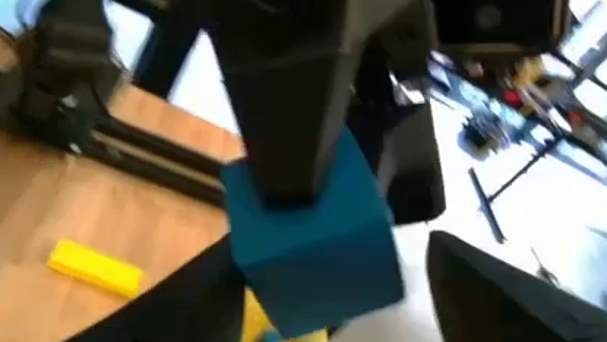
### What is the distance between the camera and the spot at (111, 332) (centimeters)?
Depth: 6.2 centimeters.

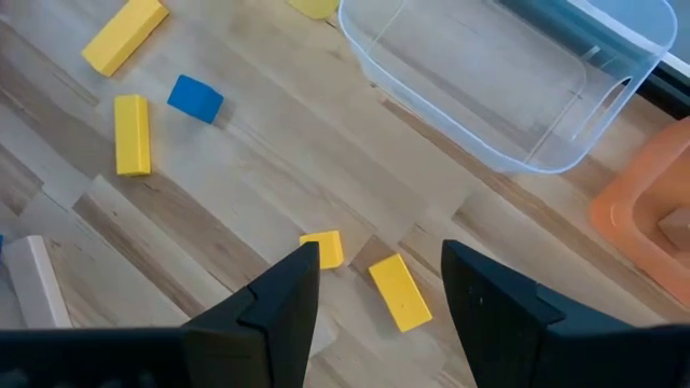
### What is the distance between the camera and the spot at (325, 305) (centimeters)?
Depth: 31.4 centimeters.

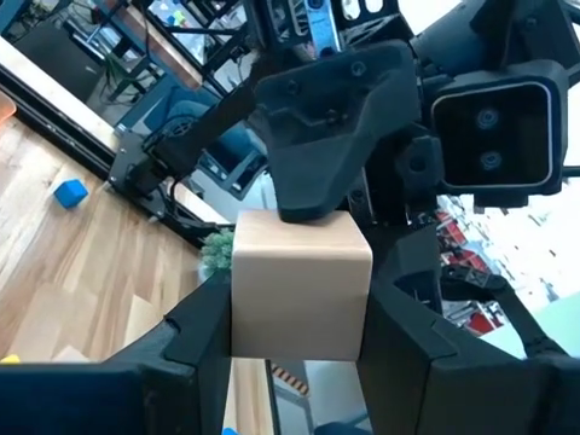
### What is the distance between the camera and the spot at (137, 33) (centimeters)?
Depth: 147.4 centimeters.

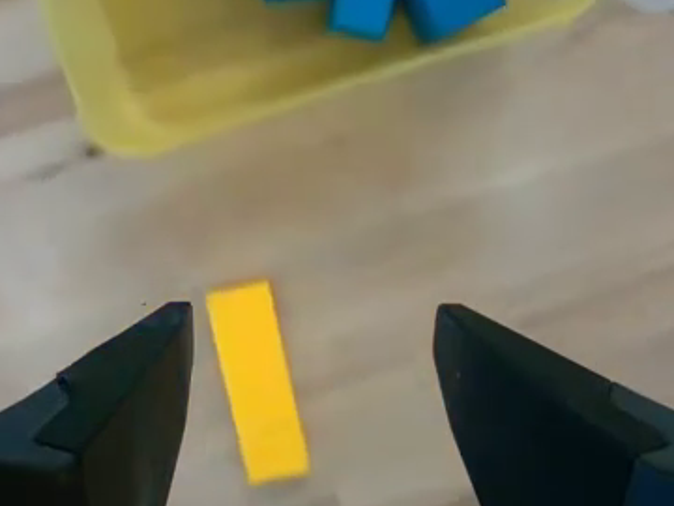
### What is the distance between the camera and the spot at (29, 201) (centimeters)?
Depth: 25.7 centimeters.

